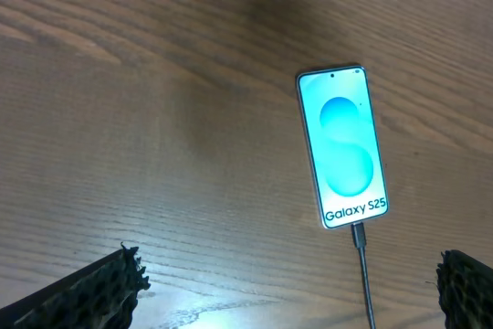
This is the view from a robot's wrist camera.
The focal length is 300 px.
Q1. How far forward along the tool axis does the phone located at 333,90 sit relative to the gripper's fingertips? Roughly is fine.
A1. 0.21 m.

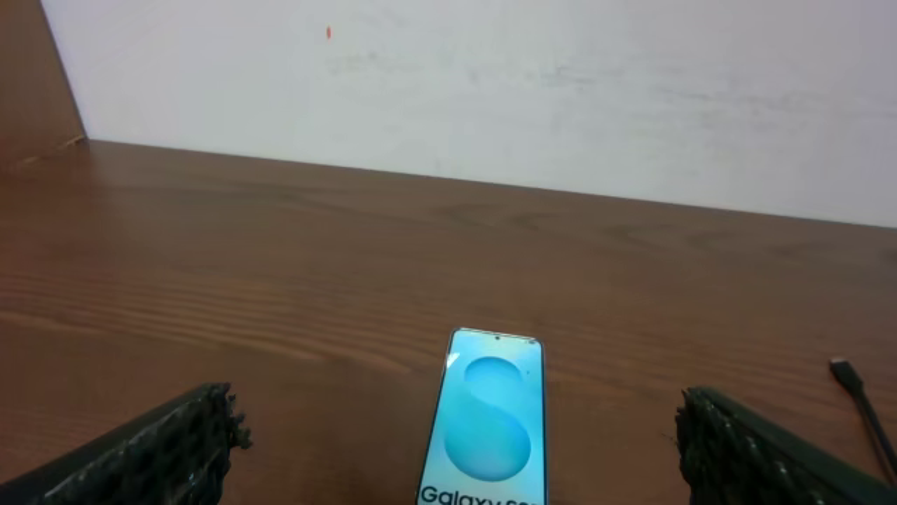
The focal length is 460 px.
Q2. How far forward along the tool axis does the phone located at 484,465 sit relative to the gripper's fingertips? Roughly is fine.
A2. 0.10 m.

